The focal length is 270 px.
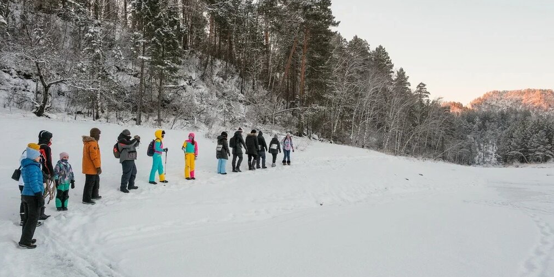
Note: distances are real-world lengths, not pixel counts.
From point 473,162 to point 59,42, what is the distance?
91773 mm

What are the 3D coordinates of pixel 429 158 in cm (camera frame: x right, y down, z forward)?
(1877, 249, 3321)

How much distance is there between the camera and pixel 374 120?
41.0 metres

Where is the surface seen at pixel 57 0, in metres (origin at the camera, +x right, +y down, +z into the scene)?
(-19.97, -12.56, 24.56)

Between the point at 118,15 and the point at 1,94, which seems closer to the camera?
the point at 1,94

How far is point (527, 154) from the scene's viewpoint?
210ft

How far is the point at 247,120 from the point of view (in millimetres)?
25707

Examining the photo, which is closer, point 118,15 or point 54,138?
point 54,138

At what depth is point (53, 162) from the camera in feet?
32.0

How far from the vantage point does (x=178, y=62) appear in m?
22.8

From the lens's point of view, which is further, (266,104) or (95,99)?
(266,104)

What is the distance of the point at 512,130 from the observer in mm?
78778

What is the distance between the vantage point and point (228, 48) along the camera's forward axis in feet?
104

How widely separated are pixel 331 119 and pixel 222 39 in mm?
16792

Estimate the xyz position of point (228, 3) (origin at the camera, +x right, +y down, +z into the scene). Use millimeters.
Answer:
(-4977, -13913, 27569)

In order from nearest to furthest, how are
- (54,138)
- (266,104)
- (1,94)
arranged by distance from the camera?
(54,138)
(1,94)
(266,104)

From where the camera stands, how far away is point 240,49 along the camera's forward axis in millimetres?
31383

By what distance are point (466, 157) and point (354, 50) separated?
62.9 m

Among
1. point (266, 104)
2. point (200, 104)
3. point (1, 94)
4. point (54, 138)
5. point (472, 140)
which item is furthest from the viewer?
point (472, 140)

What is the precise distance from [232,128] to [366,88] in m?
18.2

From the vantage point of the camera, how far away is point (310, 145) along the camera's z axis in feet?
70.7

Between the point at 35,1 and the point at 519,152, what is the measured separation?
85452 mm

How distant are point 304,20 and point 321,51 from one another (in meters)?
3.27
